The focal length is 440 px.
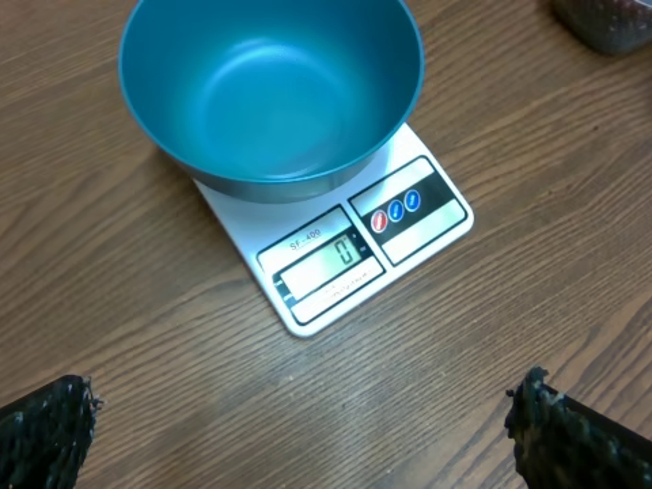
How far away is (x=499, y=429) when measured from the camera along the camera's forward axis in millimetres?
277

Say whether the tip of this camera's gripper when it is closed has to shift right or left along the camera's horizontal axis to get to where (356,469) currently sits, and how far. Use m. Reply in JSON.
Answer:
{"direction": "right", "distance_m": 0.023}

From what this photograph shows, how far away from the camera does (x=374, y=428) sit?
272 millimetres

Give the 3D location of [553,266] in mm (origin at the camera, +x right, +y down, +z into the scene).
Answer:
(161, 16, 318)

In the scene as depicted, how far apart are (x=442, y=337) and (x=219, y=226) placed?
171mm

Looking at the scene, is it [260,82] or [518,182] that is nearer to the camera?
[260,82]

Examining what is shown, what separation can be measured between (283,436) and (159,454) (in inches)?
2.93

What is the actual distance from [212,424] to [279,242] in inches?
4.72

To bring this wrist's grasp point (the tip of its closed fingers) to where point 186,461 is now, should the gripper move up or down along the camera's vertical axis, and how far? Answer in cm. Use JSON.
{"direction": "down", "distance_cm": 9.5}

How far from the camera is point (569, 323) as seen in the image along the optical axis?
30.4 centimetres

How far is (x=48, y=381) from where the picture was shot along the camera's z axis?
0.880 feet

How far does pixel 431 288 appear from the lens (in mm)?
306

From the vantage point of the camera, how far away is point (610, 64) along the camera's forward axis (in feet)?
1.271

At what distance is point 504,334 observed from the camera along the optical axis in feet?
0.978

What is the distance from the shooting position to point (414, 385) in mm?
283

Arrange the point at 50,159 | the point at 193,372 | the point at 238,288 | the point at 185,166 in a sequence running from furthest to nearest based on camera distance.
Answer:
the point at 50,159 > the point at 238,288 > the point at 193,372 > the point at 185,166

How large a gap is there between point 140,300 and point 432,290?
0.197 meters

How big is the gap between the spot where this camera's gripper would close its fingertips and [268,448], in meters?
0.194

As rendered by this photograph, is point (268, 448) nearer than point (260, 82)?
Yes

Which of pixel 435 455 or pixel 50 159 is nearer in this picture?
pixel 435 455

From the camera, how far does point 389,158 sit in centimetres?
31.4

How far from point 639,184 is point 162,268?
36.2 centimetres

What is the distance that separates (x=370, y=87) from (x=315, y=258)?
11.9 cm

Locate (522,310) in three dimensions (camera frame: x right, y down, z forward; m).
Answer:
(0.133, 0.045, 0.305)

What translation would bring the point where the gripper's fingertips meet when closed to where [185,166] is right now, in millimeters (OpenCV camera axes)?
(-65, -73, 121)

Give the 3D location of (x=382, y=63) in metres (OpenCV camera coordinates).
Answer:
(0.035, -0.115, 0.280)

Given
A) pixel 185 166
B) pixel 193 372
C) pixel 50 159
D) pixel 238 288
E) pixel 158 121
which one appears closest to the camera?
pixel 185 166
